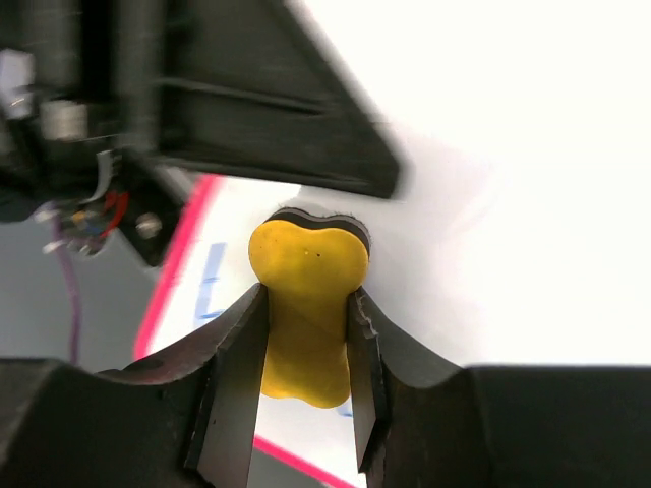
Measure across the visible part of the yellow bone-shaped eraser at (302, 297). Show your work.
Physical size ~ 6.8 cm
Edges: (288, 398), (314, 216)
Size in the image = sqrt((314 - 288)**2 + (398 - 216)**2) = 184 px
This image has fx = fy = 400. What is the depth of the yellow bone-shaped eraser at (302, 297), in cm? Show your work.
Depth = focal length * physical size / size in the image = 400 * 6.8 / 184 = 14.8 cm
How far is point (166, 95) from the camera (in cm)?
12.0
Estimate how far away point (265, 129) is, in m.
0.127
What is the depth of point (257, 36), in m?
0.117
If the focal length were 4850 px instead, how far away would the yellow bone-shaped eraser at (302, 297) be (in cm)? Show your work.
Depth = focal length * physical size / size in the image = 4850 * 6.8 / 184 = 179.2 cm
